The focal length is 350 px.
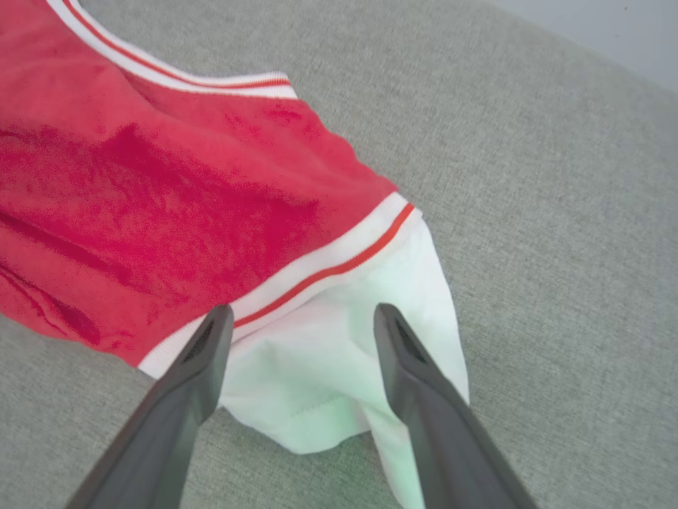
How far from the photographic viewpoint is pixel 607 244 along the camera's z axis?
195 millimetres

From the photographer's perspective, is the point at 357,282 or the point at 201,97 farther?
the point at 201,97

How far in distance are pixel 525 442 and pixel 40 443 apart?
7.98 inches

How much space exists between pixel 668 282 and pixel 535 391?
10.0 cm

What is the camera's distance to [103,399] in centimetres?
13.4

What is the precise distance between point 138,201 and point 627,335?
23.3cm

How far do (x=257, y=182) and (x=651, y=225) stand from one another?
0.695ft

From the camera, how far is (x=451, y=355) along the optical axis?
5.51 inches

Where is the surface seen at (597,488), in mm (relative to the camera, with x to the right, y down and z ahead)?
(110, 100, 160)

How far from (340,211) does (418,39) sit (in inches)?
5.62

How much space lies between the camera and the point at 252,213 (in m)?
0.141

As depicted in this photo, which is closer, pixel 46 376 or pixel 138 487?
pixel 138 487

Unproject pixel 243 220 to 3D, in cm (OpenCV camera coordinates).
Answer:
(-3.9, -1.4, 14.1)

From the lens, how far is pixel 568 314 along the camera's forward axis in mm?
178

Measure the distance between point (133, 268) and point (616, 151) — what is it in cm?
26.4

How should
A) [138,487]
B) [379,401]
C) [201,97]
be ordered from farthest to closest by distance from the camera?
[201,97], [379,401], [138,487]

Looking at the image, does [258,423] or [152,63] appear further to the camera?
[152,63]

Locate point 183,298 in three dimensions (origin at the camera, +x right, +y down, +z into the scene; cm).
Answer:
(-6.2, 1.8, 13.5)

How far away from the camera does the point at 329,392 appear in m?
0.129

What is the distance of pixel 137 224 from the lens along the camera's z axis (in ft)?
0.449

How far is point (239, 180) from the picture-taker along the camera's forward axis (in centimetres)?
13.3

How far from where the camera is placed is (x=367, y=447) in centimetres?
14.6

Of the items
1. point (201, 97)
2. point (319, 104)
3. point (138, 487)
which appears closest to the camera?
point (138, 487)
